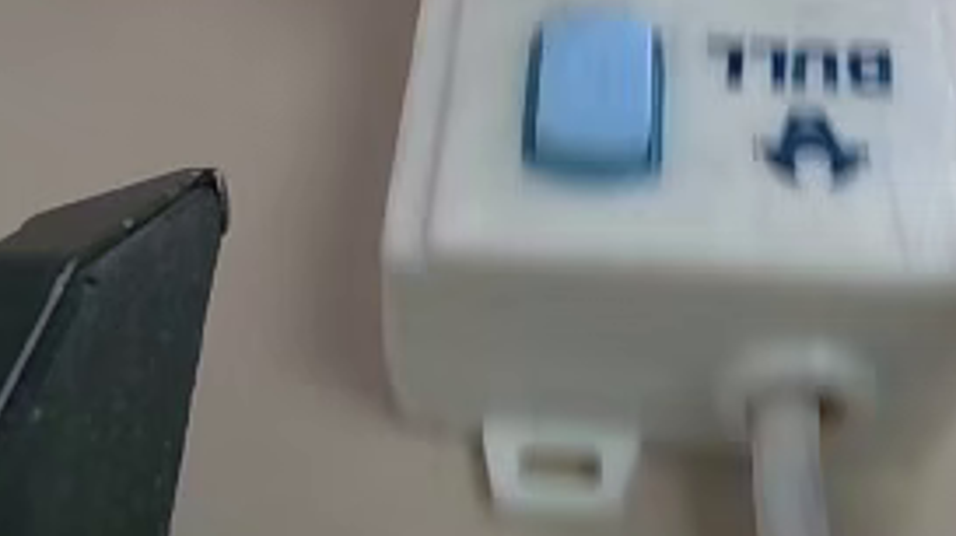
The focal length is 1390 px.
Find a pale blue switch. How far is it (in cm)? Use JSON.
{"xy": [597, 61], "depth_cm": 13.7}
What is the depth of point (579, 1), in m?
0.147
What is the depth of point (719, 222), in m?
0.129
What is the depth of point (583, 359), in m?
0.138
